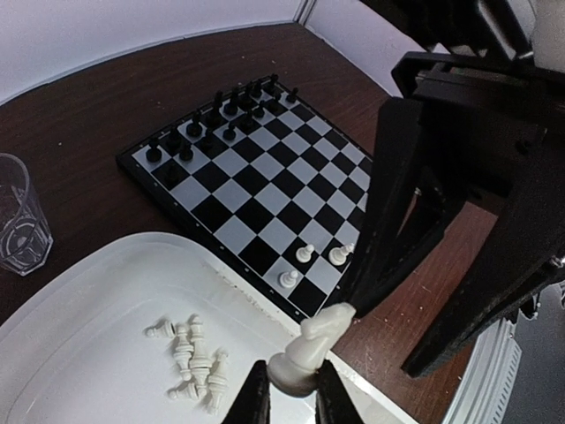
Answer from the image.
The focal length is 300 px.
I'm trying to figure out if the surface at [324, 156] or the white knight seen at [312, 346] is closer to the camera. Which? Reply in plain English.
It's the white knight seen at [312, 346].
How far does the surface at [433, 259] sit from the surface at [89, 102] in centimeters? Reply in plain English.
53.4 cm or so.
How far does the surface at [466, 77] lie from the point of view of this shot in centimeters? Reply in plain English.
I'd estimate 8.2 cm.
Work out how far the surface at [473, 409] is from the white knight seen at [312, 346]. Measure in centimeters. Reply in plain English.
The distance is about 40.0 cm.
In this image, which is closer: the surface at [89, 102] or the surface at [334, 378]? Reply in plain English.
Should be the surface at [334, 378].
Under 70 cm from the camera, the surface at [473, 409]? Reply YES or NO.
YES
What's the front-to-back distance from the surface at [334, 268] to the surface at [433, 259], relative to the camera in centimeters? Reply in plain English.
The surface at [433, 259] is farther by 9.0 cm.
